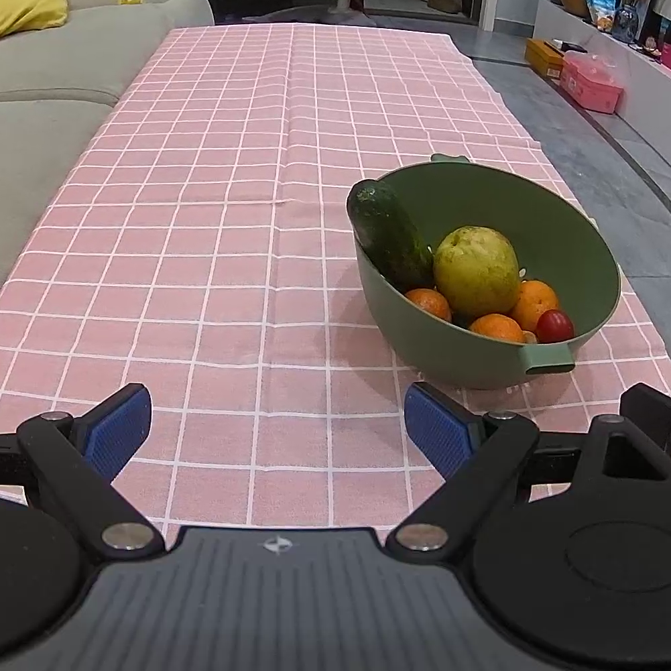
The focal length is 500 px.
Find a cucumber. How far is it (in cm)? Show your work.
Pixel: (390, 233)
Edge pixels: (365, 253), (413, 223)
Apparent span = sqrt((413 - 365)^2 + (253 - 223)^2) = 57 px
Real span: about 3.4 cm
Distance = focal length * real span / apparent span = 500 * 3.4 / 57 = 29.8 cm
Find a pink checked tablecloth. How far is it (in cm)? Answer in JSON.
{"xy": [206, 199], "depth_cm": 48.6}
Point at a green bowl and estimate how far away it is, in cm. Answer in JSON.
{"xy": [602, 261], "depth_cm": 30.8}
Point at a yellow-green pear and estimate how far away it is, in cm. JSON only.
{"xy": [475, 269], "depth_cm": 31.0}
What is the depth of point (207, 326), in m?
0.365
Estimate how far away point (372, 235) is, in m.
0.280
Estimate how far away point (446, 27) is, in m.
2.562
